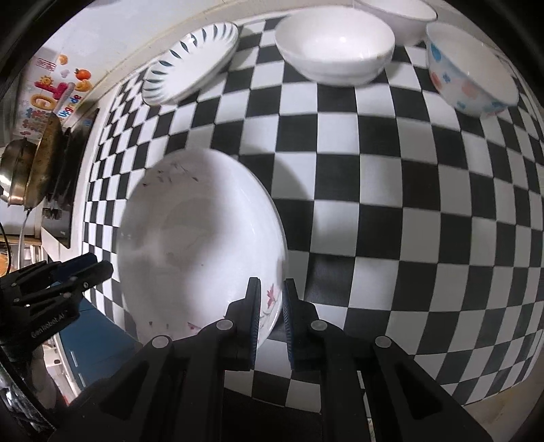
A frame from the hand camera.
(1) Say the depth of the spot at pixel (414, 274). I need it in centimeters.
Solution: ~14.1 centimeters
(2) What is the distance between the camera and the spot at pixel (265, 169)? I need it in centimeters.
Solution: ~18.6 centimeters
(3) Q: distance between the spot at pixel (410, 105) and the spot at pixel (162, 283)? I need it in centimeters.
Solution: ~30.1 centimeters
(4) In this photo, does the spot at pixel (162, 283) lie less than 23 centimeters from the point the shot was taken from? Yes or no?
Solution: yes
